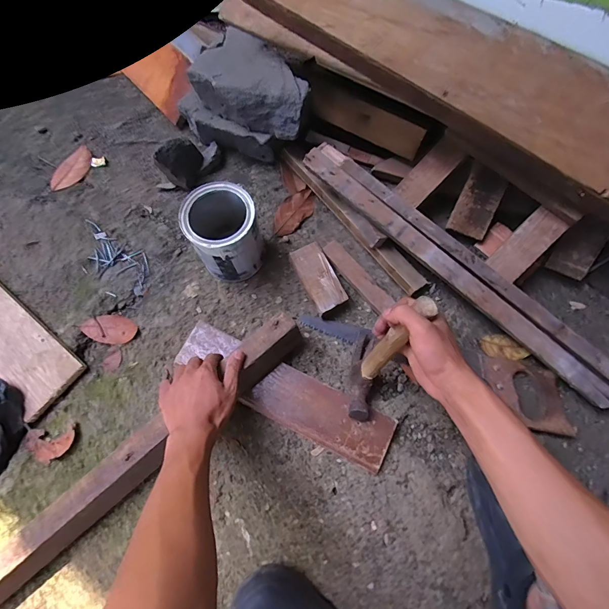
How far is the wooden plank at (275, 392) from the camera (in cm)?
56.8
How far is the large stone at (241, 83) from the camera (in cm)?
61.7
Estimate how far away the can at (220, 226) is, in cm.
58.7
